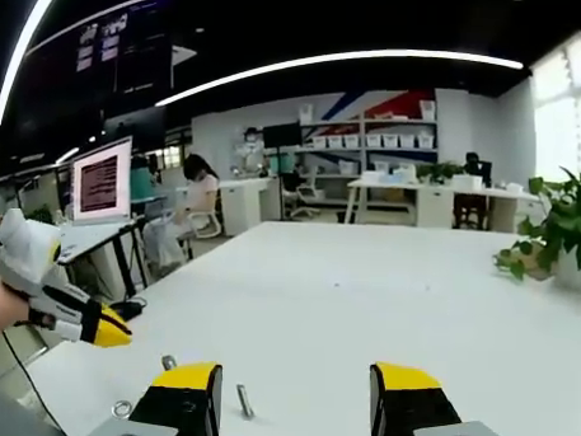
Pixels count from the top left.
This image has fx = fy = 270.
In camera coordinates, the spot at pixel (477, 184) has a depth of 261.6 centimetres.
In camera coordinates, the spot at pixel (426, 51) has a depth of 302.9 centimetres.
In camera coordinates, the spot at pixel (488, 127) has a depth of 434.7 centimetres.
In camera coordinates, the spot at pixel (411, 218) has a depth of 416.0 centimetres.
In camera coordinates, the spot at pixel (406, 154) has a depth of 519.7 centimetres.
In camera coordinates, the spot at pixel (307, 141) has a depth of 608.0 centimetres.
